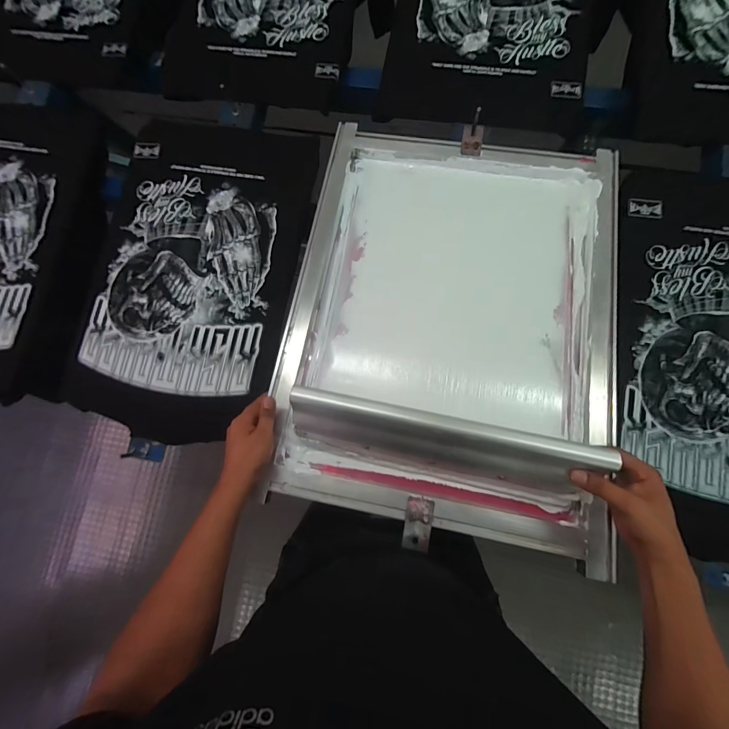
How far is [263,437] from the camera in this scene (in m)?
0.477

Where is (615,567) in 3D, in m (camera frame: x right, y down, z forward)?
(0.339, 0.274, 0.449)

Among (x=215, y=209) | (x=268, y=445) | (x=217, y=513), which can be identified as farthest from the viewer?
(x=215, y=209)

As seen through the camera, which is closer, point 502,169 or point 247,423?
point 247,423

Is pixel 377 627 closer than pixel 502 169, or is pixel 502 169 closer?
pixel 377 627

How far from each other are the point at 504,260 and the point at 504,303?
0.093 meters

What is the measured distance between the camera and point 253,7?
743 millimetres

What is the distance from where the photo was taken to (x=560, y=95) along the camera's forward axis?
66.3 centimetres

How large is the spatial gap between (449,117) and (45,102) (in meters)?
0.882

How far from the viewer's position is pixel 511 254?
630mm

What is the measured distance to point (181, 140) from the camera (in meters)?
0.710

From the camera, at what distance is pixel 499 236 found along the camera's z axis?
643 mm

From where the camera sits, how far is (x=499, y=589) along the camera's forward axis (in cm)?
54.9

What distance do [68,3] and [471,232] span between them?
108.5 cm

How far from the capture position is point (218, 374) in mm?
636

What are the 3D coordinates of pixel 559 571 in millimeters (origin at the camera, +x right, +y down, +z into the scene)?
(294, 312, 503)

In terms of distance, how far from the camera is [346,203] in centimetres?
64.5

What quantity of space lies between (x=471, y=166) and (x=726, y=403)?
1.970ft

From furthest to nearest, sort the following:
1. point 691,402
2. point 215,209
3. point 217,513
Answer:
point 215,209 → point 691,402 → point 217,513

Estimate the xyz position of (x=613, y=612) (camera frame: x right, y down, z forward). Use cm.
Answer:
(32.9, 32.8, 44.1)

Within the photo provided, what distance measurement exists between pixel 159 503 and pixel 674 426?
174.9 cm

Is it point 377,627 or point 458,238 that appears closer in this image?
point 377,627

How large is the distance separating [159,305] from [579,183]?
835 mm
